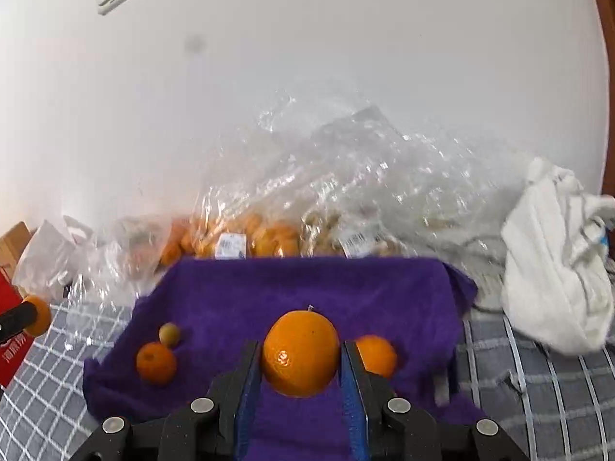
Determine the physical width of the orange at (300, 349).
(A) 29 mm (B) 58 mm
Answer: A
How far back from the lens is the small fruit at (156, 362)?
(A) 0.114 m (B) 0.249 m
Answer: B
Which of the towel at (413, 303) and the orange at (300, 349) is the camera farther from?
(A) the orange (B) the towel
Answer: B
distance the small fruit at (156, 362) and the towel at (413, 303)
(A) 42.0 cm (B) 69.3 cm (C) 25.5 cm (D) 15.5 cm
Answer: C
